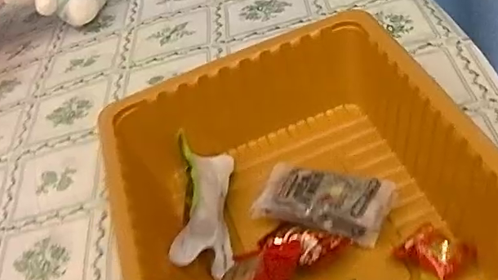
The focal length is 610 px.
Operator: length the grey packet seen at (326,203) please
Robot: Best guess, 0.082 metres.
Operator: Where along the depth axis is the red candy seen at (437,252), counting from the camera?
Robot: Approximately 0.332 metres.
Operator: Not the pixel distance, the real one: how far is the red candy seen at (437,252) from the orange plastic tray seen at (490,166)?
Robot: Close to 0.057 metres.
